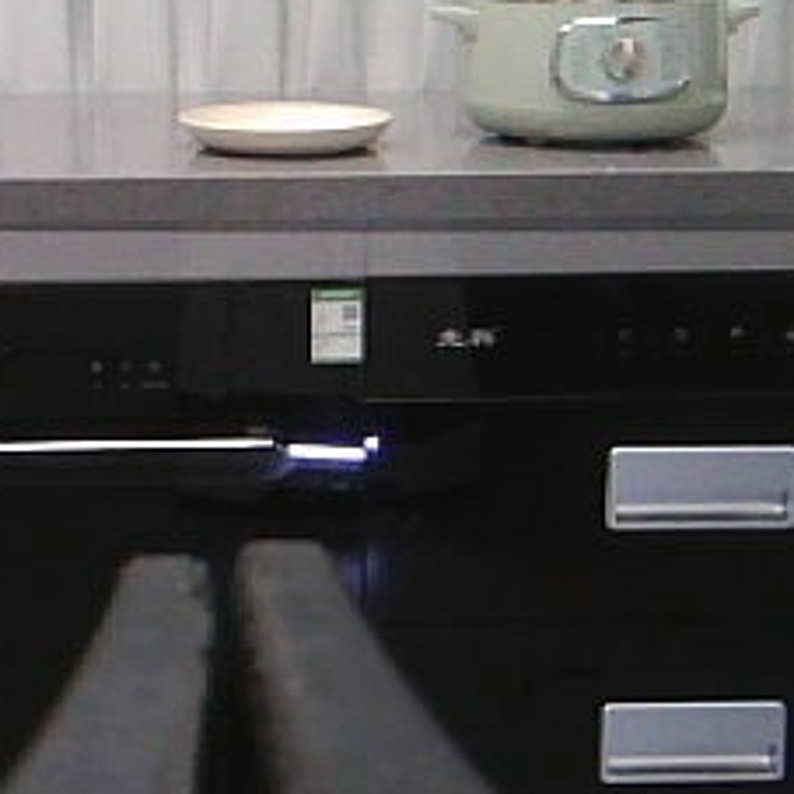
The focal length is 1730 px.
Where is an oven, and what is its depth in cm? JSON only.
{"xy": [687, 533], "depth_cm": 151.2}
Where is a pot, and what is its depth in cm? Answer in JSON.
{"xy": [585, 68], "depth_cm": 150.9}
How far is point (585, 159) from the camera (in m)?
1.50
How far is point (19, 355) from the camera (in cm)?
146.0
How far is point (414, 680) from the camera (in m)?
1.53
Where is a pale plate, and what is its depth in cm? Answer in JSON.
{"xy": [250, 127], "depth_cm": 164.3}
